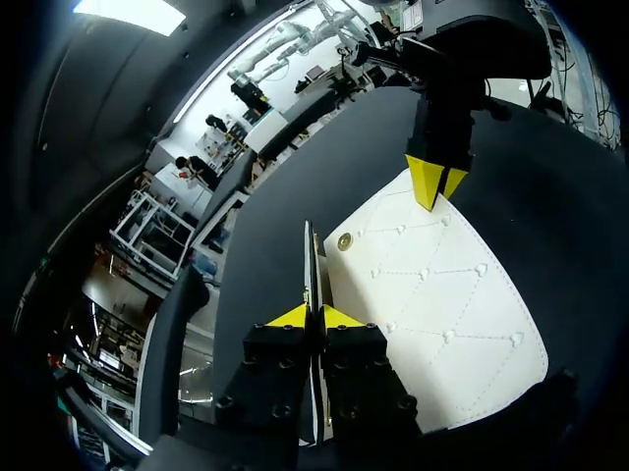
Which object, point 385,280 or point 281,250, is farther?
point 281,250

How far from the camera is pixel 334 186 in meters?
0.374

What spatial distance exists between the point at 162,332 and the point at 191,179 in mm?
4552

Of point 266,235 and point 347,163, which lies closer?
point 347,163

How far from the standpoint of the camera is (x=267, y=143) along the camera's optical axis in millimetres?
1416

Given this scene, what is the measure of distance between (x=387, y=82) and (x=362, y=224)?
6.183 ft

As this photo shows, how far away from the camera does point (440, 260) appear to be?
4.65 inches

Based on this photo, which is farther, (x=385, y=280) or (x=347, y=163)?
(x=347, y=163)

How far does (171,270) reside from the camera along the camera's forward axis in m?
2.767

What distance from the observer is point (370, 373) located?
0.210 ft

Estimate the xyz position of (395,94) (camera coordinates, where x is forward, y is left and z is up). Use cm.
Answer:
(43.6, -21.8, 37.4)

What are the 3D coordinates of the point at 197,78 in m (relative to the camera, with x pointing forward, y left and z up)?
(3.684, 3.108, 4.141)

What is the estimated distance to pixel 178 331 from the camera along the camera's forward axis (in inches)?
27.82

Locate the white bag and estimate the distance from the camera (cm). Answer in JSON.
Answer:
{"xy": [443, 295], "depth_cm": 10.5}

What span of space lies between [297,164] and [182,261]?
346.3 cm

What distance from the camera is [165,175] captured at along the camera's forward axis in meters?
4.178

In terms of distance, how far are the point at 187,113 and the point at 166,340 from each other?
6320 mm

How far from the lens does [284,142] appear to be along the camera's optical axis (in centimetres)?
138.8
